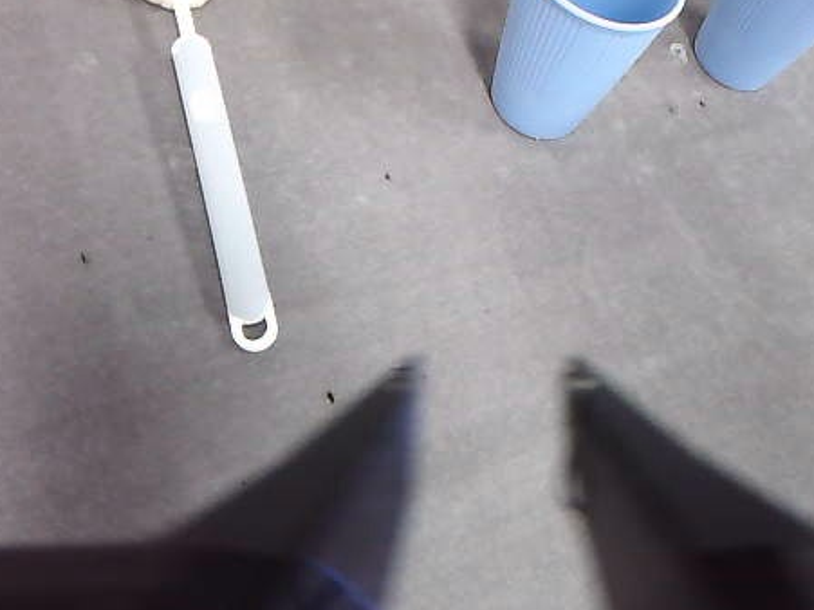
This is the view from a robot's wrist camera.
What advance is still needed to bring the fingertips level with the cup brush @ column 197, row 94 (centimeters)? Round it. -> Still 27 centimeters.
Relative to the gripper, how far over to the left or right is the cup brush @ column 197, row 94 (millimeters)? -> 141 millimeters to the left.
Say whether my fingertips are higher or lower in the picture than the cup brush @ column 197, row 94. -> The fingertips are lower in the picture.
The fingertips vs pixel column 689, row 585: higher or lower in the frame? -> In the frame, the fingertips appear higher than pixel column 689, row 585.
